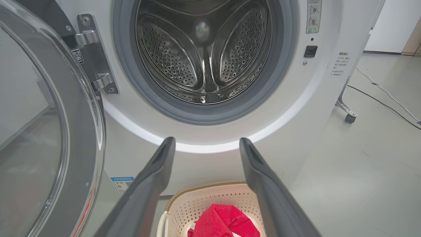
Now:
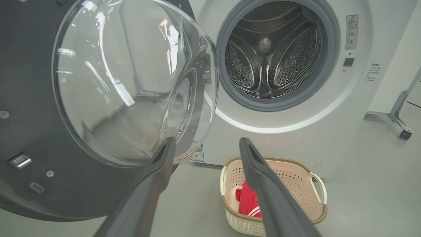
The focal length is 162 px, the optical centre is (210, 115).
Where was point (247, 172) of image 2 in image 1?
on the gripper
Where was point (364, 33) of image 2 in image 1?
[330, 9]
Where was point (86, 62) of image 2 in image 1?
out of view
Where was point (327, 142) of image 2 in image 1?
[288, 150]
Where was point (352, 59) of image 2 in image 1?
[315, 47]
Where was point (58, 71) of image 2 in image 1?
out of view
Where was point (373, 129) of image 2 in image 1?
hidden
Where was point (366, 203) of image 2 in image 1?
[331, 205]
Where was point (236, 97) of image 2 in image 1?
[168, 110]
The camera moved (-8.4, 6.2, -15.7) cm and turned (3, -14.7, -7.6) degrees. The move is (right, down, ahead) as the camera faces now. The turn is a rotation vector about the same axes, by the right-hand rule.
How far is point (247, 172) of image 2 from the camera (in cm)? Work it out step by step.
Match in image 1: it moves with the camera, so can't triangulate
Depth by eye ≈ 8.2 cm
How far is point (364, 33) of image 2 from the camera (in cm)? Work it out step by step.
Match in image 1: (330, 9)
Lens distortion: too large to triangulate
Depth by eye ≈ 35.8 cm
